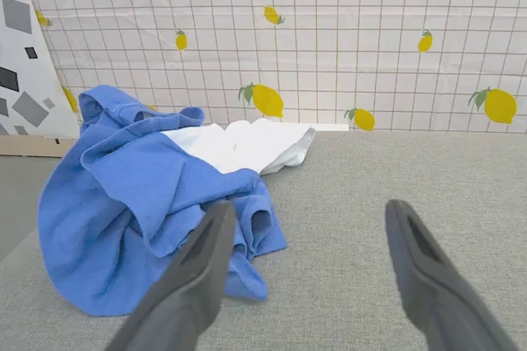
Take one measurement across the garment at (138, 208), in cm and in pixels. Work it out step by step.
Physical size ≈ 18.2 cm
Opposite edges: (44, 189), (284, 238)
Apparent size = √((284 - 44)² + (238 - 189)²) = 245 px
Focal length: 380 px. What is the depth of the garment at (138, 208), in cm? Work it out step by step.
Distance from the camera = focal length · physical size / apparent size = 380 · 18.2 / 245 = 28.2 cm
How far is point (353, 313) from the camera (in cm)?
25.4
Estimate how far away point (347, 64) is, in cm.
91.9
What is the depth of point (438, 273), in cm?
8.0
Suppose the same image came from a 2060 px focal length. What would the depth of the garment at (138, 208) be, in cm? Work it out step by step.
Distance from the camera = focal length · physical size / apparent size = 2060 · 18.2 / 245 = 153.0 cm
